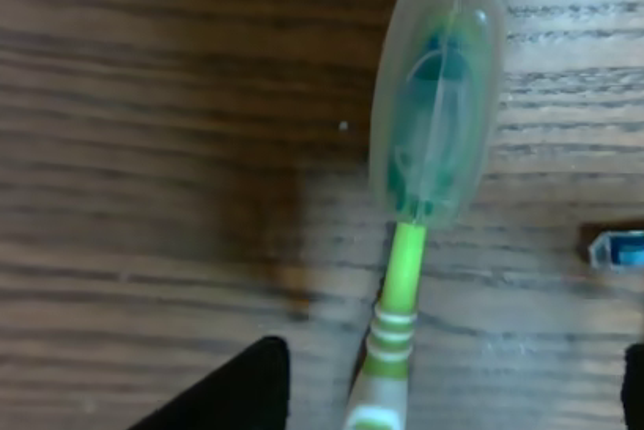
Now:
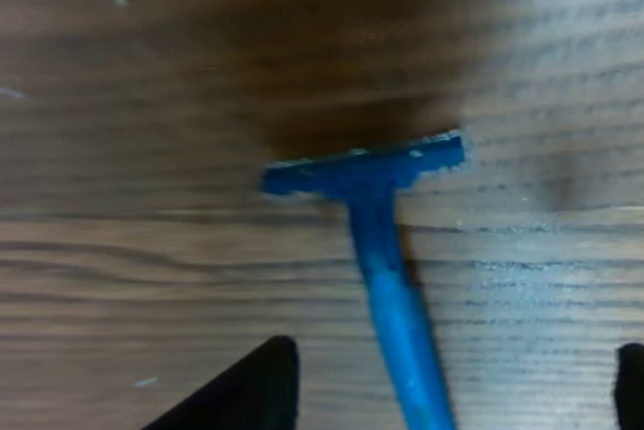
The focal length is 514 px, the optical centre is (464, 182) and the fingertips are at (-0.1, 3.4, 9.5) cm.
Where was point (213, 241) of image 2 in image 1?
[504, 306]
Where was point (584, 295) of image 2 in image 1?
out of view
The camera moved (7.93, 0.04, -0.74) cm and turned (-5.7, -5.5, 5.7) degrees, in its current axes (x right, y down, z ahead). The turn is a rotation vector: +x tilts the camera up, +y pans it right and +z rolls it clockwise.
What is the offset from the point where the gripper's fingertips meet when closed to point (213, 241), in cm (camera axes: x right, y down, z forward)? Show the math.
Same point in image 1: (504, 306)
Lens distortion: small
Corrected for the turn = (504, 306) rotated by (5.7, 5.5, -5.7) degrees = (563, 247)
Shift in x = 563 - 213 = 350 px
Pixels from centre = 563 - 464 = 99 px
Depth = (focal length * move right - pixels from centre * move ahead) / shift = (514 * 7.93 - 99 * (-0.74)) / 350 = (4076.02 - (-73.26)) / 350 = 4149.28 / 350 = 11.9 cm
Right of the camera = (x - centre x) * depth / focal length = (213 - 464) * 11.9 / 514 = -5.8 cm
Down from the camera = (y - centre y) * depth / focal length = (241 - 182) * 11.9 / 514 = 1.4 cm
Offset = (right, down, depth) - fingertips = (-5.8, 1.4, 11.9) - (-0.1, 3.4, 9.5) = (-5.7, -2.0, 2.4) cm
Between the fingers? no
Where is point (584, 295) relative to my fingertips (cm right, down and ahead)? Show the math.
Same point in image 1: out of view, so can't triangulate
Depth by eye ~ 12.7 cm
Right of the camera = (x - centre x) * depth / focal length = (584 - 464) * 12.7 / 514 = 3.0 cm
Down from the camera = (y - centre y) * depth / focal length = (295 - 182) * 12.7 / 514 = 2.8 cm
Offset = (right, down, depth) - fingertips = (3.0, 2.8, 12.7) - (-0.1, 3.4, 9.5) = (3.1, -0.6, 3.2) cm
Between the fingers? no
